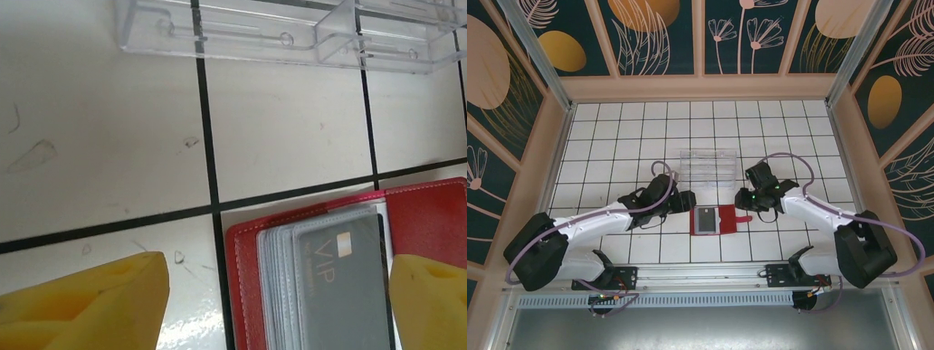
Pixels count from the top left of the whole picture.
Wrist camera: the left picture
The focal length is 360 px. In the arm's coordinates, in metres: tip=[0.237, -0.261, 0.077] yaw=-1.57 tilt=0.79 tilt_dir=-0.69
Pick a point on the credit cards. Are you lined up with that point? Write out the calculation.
Credit cards: at (344, 292)
Spot straight below the gripper: (191, 236)
Error right in the picture ≈ 0.075 m
Error up in the picture ≈ -0.031 m
Picture right, in the arm's axes = (cos(yaw), sin(yaw)) = (cos(-1.57), sin(-1.57)) = (0.001, -1.000)
Picture up, in the arm's axes = (-sin(yaw), cos(yaw)) = (1.000, 0.001)
Move = error right × picture right + error up × picture up = 0.075 × (0.001, -1.000) + (-0.031) × (1.000, 0.001) = (-0.031, -0.075) m
Goal = tip + move = (0.237, -0.261) + (-0.031, -0.075) = (0.206, -0.336) m
Distance to move = √((-0.031)² + (-0.075)²) = 0.081 m
Lined up (within 0.02 m)? 0.081 ≥ 0.02, so no
